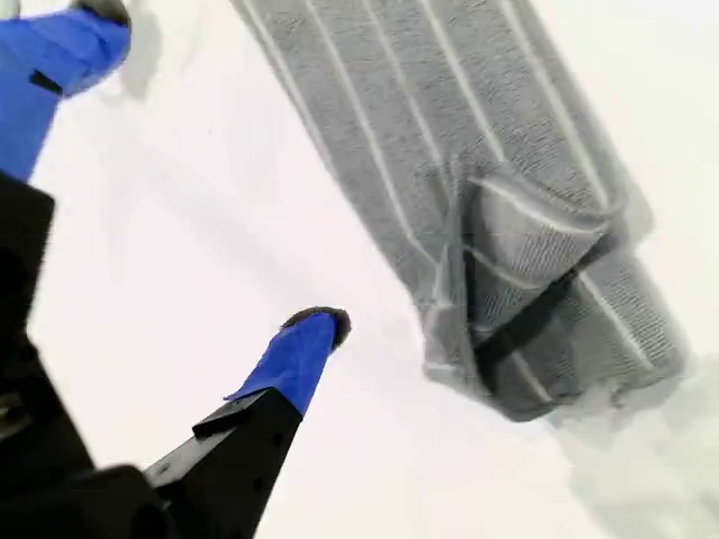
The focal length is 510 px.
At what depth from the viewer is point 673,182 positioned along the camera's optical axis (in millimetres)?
167

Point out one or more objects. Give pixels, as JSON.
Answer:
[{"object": "striped towel", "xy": [471, 170]}]

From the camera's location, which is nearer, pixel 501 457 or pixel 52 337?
pixel 501 457

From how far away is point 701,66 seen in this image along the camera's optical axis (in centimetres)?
16.1

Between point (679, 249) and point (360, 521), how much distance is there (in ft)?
0.607

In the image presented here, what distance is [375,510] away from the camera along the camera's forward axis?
244mm

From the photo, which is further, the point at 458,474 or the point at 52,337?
the point at 52,337

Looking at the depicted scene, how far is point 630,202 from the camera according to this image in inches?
6.77

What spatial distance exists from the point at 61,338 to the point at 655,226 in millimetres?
358

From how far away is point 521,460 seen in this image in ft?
0.700

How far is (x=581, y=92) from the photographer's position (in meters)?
0.174

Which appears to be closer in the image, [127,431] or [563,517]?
[563,517]

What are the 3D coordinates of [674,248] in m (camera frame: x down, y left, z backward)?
(-0.007, -0.103, -0.169)

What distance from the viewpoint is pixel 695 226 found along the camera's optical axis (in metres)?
0.166

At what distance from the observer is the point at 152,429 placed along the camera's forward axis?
317mm

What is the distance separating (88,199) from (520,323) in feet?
0.899

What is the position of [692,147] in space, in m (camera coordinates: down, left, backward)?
(-0.039, -0.106, -0.164)

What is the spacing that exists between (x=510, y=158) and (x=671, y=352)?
0.278 ft
